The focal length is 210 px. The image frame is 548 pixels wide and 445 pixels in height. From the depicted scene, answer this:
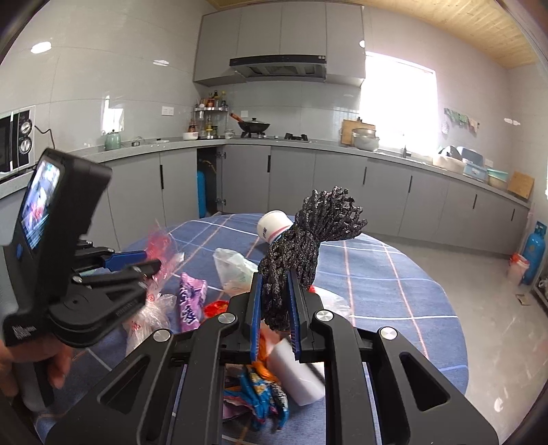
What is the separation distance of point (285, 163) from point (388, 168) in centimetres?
87.9

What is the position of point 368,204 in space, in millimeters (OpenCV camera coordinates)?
(830, -168, 1668)

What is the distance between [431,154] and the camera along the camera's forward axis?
1.775m

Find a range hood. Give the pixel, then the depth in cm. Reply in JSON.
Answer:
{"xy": [277, 67], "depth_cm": 167.3}

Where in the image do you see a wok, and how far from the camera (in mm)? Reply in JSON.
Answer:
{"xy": [254, 126], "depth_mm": 1840}

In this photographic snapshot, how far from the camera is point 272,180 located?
5.938 feet

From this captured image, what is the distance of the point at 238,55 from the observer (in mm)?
1615

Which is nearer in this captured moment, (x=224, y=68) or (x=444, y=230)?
(x=444, y=230)

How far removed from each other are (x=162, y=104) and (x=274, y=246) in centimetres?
205.7

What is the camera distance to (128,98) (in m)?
1.153

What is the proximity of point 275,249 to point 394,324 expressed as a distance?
8.08 inches

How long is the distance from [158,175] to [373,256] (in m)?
1.165

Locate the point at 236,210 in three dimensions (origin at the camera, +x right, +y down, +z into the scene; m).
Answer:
(-0.326, -0.135, 2.000)

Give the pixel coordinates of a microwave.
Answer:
[15,142]

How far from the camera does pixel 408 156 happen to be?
5.888ft

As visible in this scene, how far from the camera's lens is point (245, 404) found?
0.388 ft

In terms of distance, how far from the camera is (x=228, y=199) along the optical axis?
1.975 m

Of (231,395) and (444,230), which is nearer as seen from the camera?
(231,395)

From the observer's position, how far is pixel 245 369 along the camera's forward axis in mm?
141

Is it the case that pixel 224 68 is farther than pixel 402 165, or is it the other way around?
pixel 224 68
